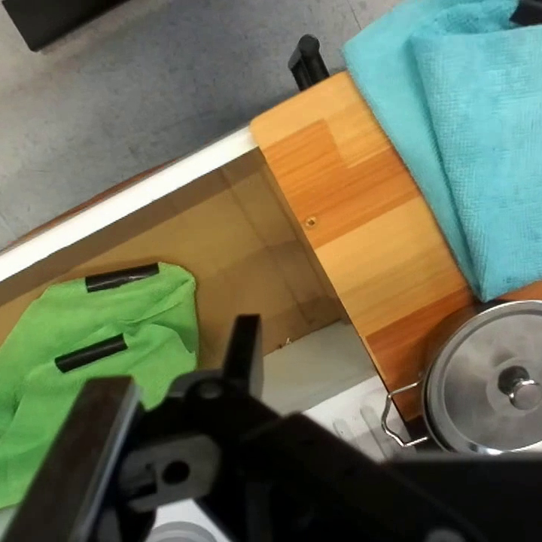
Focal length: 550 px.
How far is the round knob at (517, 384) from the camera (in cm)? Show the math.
True size ≈ 2.9 cm
Edge pixels: (503, 370), (536, 405)
Size in pixels = √((536 - 503)² + (405 - 370)²) = 48 px
Depth = focal length · true size / size in pixels = 550 · 2.9 / 48 = 33.2 cm
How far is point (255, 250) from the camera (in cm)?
40.1
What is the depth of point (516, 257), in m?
0.301
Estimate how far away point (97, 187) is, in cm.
85.7
